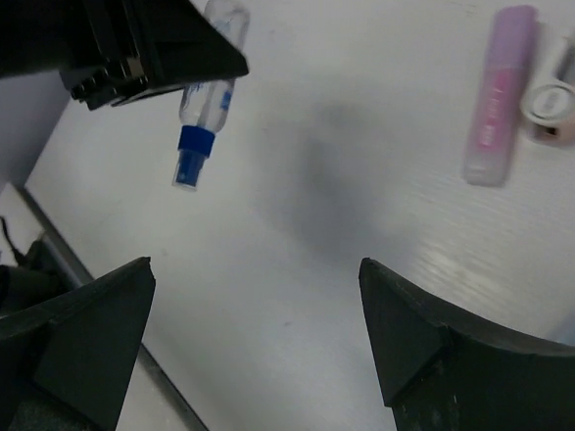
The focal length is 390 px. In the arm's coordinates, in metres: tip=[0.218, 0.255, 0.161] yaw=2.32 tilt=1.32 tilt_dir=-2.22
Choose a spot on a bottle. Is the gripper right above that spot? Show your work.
Bottle: at (206, 106)
Going straight down, the gripper lands at: (382, 315)
Error right in the image ≈ -0.059 m
Error up in the image ≈ 0.119 m
Image right, in the arm's axes = (cos(yaw), sin(yaw)) = (cos(2.32), sin(2.32)) = (-0.681, 0.732)
Image up, in the arm's axes = (-sin(yaw), cos(yaw)) = (-0.732, -0.681)
Move = error right × image right + error up × image up = -0.059 × (-0.681, 0.732) + 0.119 × (-0.732, -0.681) = (-0.047, -0.124) m
Goal = tip + move = (0.218, 0.255) + (-0.047, -0.124) = (0.171, 0.131) m
Length of the move = √((-0.047)² + (-0.124)²) = 0.133 m
Lined up (within 0.02 m)? 0.133 ≥ 0.02, so no
